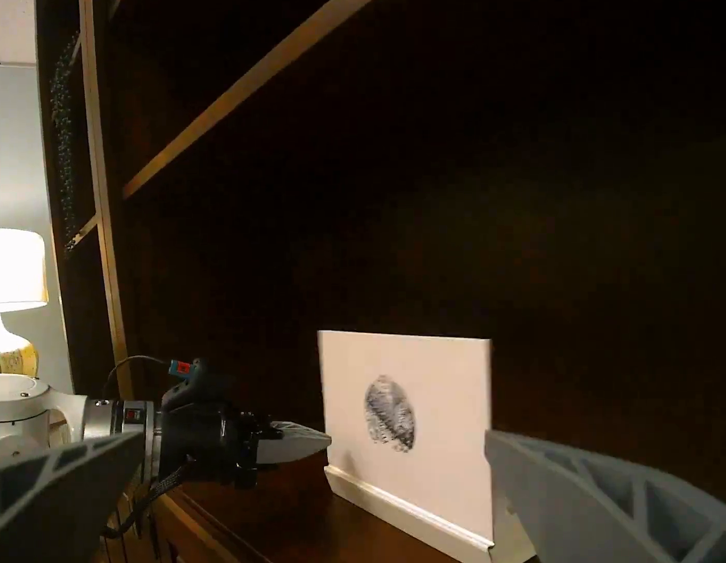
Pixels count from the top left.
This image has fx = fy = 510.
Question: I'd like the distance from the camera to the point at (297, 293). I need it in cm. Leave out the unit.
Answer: 84.8

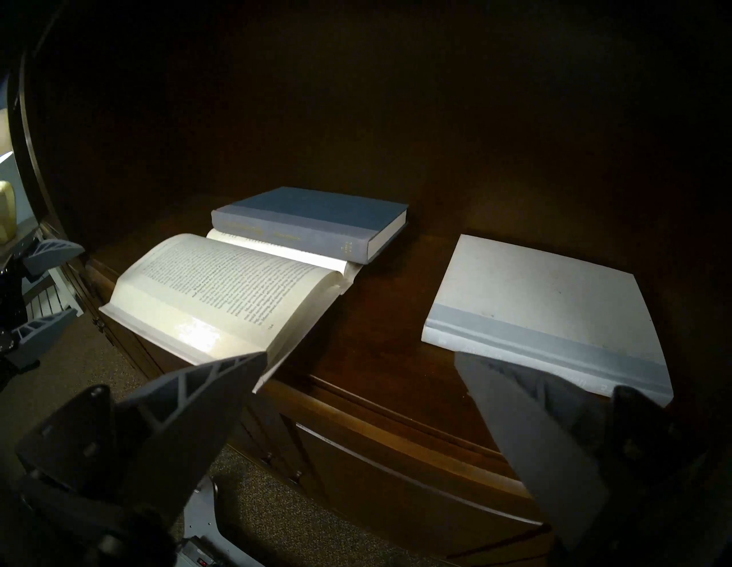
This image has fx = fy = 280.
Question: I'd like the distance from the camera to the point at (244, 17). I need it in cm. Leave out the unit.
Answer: 34.6

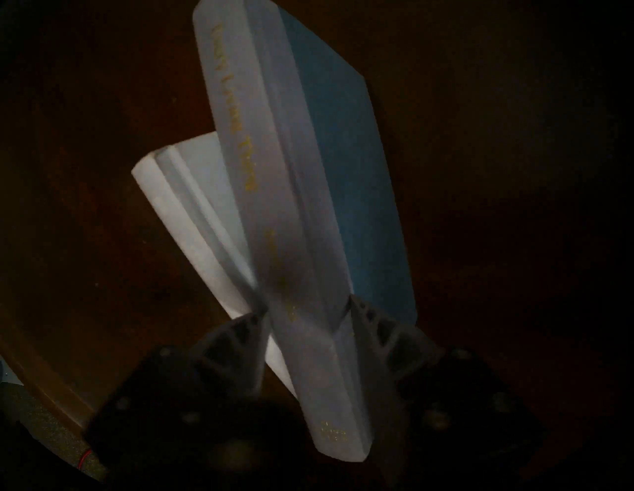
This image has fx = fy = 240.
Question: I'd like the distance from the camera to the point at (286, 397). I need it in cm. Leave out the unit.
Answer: 15.0

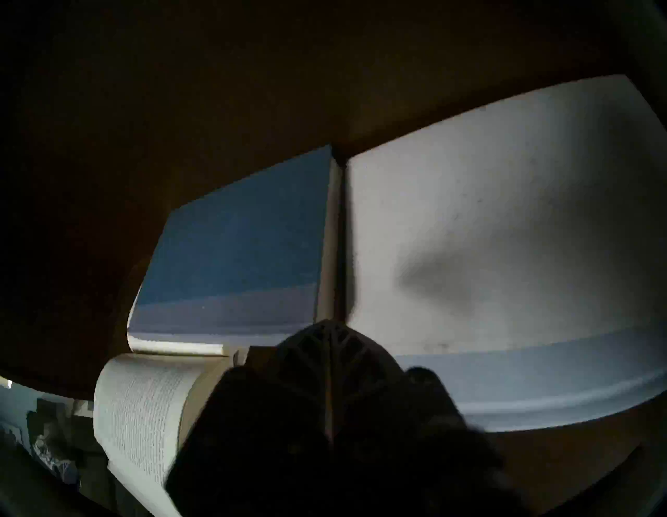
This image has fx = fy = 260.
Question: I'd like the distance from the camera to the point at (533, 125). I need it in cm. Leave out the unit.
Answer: 13.4

